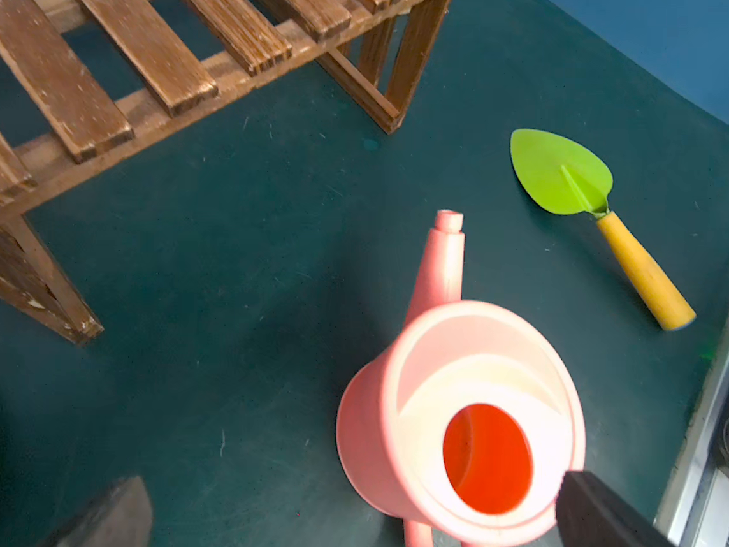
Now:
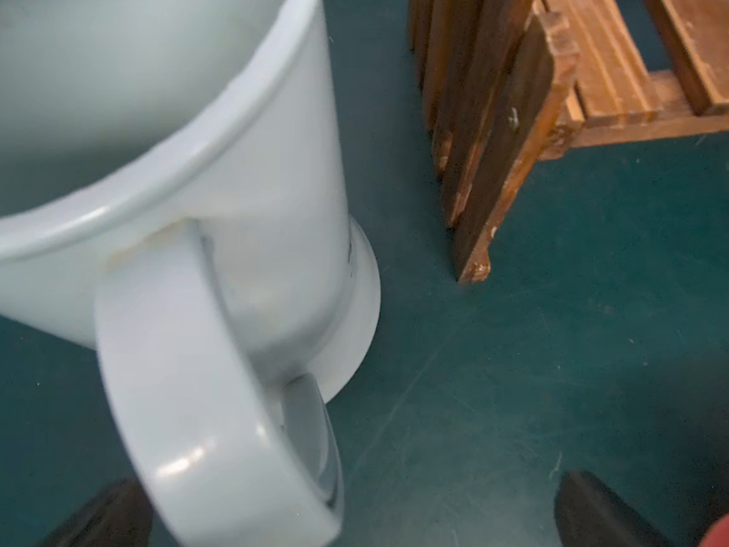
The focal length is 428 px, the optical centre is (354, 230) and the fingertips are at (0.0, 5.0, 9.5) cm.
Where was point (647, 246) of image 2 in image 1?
[234, 224]
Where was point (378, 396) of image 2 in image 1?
[37, 501]
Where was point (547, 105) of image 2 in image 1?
out of view
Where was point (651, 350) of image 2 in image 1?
[262, 305]
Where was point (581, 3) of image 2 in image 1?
out of view
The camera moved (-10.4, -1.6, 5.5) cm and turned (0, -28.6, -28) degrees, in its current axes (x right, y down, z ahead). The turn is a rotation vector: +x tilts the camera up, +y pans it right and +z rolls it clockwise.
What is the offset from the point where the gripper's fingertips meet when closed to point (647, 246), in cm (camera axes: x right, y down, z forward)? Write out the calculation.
Same point in image 1: (234, 224)
Lens distortion: small
Without the rotation = (234, 224) rotated by (0, 28.6, 28) degrees = (461, 221)
Shift in x = 461 - 647 = -186 px
Pixels from centre = 461 - 354 = 107 px
Depth = (focal length × move right - pixels from centre × move ahead) / shift = (428 × (-10.4) - 107 × 5.5) / (-186) = (-4451.2 - 588.5) / (-186) = -5039.7 / (-186) = 27.1 cm
Right of the camera = (x - centre x) × depth / focal length = (647 - 354) × 27.1 / 428 = 18.6 cm
Down from the camera = (y - centre y) × depth / focal length = (246 - 230) × 27.1 / 428 = 1.0 cm
From the fingertips = (right, down, depth) - fingertips = (18.6, 1.0, 27.1) - (0.0, 5.0, 9.5) = (18.6, -4.0, 17.6) cm
Between the fingers? no
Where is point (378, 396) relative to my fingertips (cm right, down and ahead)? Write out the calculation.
Same point in image 1: (37, 501)
Lens distortion: small
Without the rotation = (37, 501) rotated by (0, 28.6, 28) degrees = (224, 344)
Shift in x = 224 - 378 = -154 px
Pixels from centre = 224 - 354 = -130 px
Depth = (focal length × move right - pixels from centre × move ahead) / shift = (428 × (-10.4) - (-130) × 5.5) / (-154) = (-4451.2 - (-715)) / (-154) = -3736.2 / (-154) = 24.3 cm
Right of the camera ≈ 1.4 cm
Down from the camera ≈ 8.8 cm
From the fingertips = (right, down, depth) - fingertips = (1.4, 8.8, 24.3) - (0.0, 5.0, 9.5) = (1.4, 3.8, 14.8) cm
Between the fingers? no
